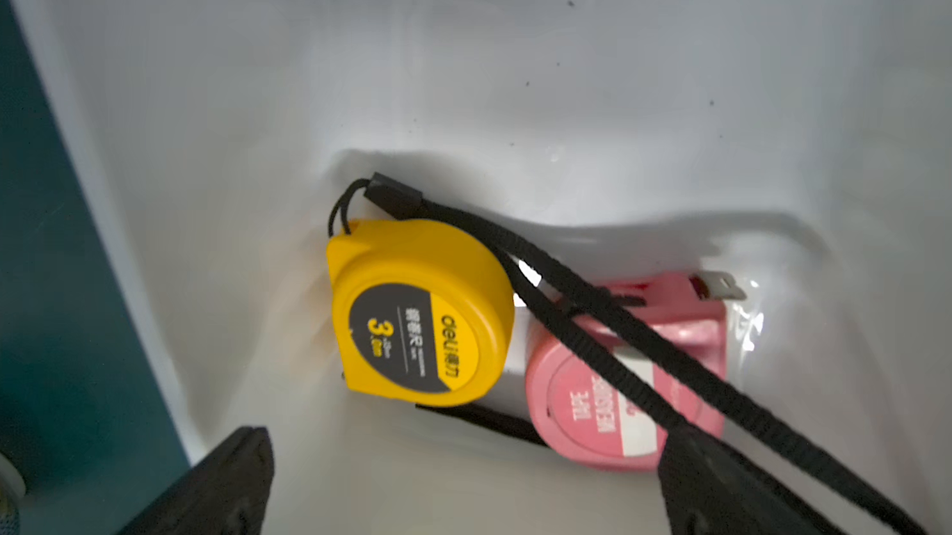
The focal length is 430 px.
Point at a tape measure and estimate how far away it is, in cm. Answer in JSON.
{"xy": [424, 314], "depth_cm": 11.8}
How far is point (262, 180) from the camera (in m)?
0.11
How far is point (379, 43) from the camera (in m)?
0.12
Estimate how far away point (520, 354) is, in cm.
15.3
